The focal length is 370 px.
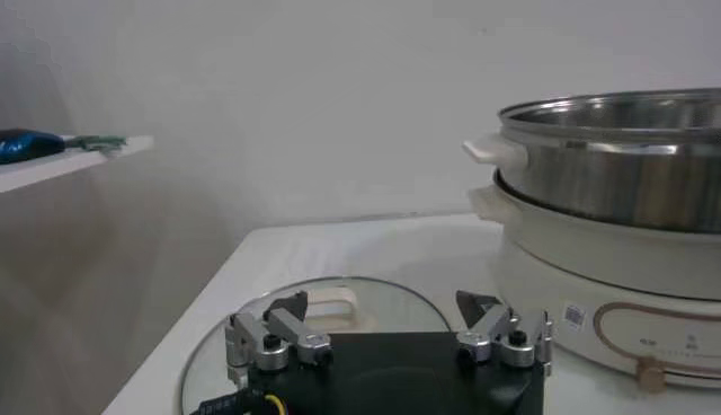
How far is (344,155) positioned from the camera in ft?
2.34

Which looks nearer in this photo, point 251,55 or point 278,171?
point 251,55

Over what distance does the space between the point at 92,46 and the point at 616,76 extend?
937mm

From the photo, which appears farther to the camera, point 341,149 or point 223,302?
point 341,149

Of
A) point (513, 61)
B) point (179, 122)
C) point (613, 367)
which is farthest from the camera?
point (179, 122)

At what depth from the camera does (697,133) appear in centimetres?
24.4

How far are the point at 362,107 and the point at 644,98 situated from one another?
419mm

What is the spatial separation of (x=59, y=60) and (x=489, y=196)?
792 mm

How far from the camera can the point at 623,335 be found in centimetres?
30.4

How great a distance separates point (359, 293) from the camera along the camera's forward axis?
19.30 inches

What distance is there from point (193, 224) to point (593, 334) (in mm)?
722

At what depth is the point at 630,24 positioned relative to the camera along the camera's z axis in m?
0.62

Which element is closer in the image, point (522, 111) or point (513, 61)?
point (522, 111)

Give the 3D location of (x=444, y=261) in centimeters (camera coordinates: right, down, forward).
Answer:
(12.7, 7.2, 56.6)

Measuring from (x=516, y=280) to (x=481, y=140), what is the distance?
5.94 inches

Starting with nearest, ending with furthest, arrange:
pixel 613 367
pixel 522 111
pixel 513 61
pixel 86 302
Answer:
pixel 613 367 → pixel 522 111 → pixel 513 61 → pixel 86 302

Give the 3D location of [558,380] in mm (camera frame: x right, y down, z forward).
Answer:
(178, 150, 333)

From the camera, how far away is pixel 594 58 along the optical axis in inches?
25.07

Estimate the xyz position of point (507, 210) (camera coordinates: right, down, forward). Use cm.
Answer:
(14.3, -0.3, 36.2)

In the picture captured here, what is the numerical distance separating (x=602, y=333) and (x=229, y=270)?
0.52 metres

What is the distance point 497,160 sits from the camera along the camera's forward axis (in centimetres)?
34.9

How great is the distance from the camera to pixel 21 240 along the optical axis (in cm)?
81.0

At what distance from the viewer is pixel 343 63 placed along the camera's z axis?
0.66 meters
